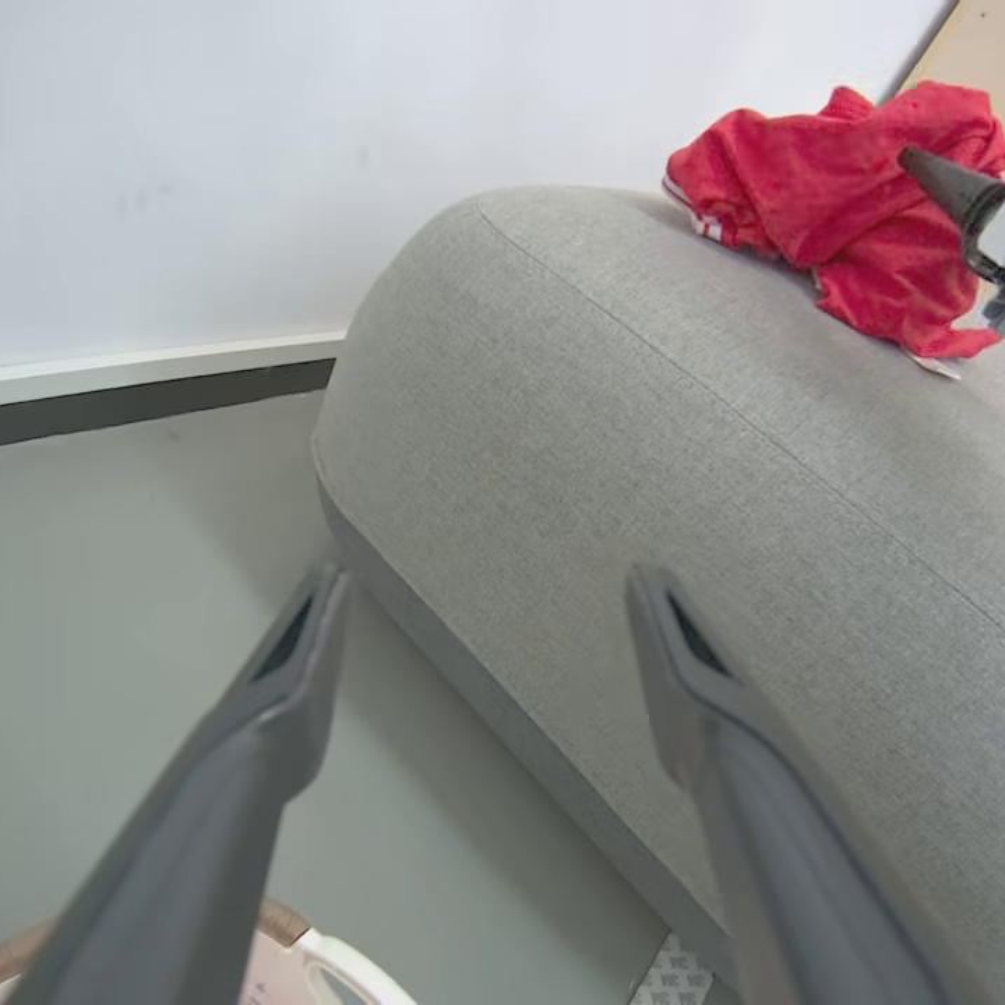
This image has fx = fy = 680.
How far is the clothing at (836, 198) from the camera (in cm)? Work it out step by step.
Actual size ≈ 13.8 cm
Opposite edges: (826, 311), (846, 88)
Size in pixels = √((846 - 826)² + (311 - 88)²) = 224 px
Distance = focal length × actual size / size in pixels = 680 × 13.8 / 224 = 41.9 cm
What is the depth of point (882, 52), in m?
1.174
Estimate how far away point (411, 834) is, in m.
0.460
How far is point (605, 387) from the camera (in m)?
0.350
